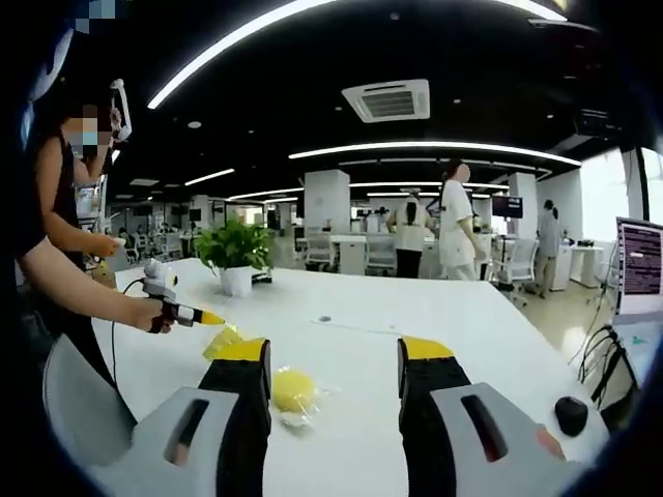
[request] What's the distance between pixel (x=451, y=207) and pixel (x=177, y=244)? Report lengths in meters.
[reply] Estimated: 6.14 m.
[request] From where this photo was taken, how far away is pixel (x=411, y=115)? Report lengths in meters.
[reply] 2.36 m or so.
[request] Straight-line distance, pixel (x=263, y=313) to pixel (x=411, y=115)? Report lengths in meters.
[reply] I get 2.83 m.
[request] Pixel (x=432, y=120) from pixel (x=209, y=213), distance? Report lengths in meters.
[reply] Estimated: 5.78 m.
